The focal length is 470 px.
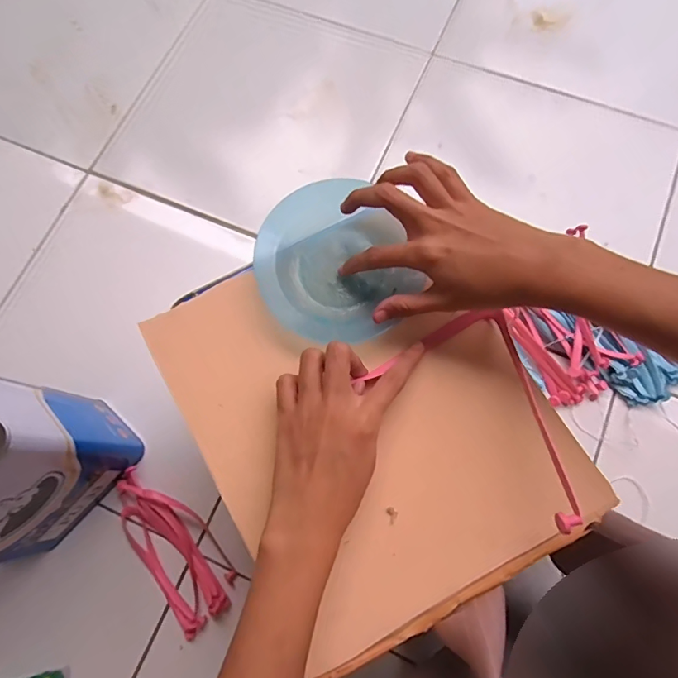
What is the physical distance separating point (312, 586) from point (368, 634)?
0.214 feet

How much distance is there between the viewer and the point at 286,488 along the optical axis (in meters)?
0.299

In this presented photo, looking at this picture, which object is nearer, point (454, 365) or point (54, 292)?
point (454, 365)

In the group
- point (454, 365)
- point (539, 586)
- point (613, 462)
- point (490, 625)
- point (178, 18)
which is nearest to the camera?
point (490, 625)

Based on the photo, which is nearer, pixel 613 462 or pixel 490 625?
pixel 490 625

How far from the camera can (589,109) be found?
0.664 m

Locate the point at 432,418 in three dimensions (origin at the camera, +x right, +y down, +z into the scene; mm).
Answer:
(68, 58, 338)

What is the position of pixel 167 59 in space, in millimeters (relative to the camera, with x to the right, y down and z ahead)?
(-272, -443, 737)

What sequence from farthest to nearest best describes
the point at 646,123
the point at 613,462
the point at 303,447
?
1. the point at 646,123
2. the point at 613,462
3. the point at 303,447

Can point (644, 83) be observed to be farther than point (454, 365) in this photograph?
Yes

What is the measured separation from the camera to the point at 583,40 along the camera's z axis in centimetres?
81.5

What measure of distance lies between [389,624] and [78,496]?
1.252 ft

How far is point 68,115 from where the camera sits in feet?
2.324

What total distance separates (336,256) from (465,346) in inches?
4.82

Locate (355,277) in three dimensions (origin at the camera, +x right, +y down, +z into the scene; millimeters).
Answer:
(13, -49, 368)

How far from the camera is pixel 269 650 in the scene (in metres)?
0.256

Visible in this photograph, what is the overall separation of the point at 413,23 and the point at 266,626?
1.203 metres

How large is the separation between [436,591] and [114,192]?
657mm

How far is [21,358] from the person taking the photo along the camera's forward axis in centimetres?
64.9

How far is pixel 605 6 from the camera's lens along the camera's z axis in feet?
2.494

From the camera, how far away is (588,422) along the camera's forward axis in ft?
1.851

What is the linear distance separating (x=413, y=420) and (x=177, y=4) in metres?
0.798

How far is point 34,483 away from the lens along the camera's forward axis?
0.421m
